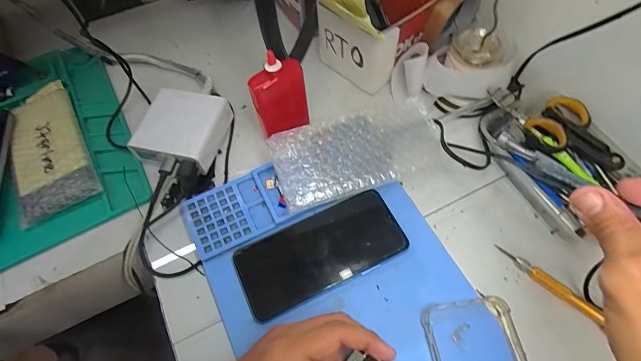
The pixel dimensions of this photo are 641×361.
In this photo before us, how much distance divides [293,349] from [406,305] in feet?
0.432

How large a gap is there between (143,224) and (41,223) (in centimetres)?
11.7

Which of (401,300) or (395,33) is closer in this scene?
(401,300)

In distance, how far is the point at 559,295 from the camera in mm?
344

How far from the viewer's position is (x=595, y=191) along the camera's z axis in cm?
21.4

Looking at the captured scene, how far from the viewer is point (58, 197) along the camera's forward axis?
411 mm

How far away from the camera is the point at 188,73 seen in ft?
1.648

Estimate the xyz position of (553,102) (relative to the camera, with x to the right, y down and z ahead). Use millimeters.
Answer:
(258, -86, 409)

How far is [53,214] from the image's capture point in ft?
1.351

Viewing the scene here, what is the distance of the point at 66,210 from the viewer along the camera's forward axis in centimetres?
41.4

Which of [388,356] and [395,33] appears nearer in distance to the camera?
[388,356]

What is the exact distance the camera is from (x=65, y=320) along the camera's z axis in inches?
17.81

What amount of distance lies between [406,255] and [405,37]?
256 millimetres

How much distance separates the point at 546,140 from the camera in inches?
15.47

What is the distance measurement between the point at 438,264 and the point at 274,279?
16.1 centimetres

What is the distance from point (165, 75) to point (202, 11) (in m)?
0.162

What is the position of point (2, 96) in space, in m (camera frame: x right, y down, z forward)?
(-0.431, -0.114, 0.512)

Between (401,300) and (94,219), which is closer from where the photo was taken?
(401,300)

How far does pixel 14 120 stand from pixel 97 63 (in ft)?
0.424

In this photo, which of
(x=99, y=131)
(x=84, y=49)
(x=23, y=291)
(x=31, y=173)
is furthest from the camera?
(x=84, y=49)

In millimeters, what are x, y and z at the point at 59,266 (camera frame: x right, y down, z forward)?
(-272, 90, 392)

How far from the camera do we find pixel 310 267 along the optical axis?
35.7cm

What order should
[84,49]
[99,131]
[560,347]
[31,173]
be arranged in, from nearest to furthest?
[560,347]
[31,173]
[99,131]
[84,49]
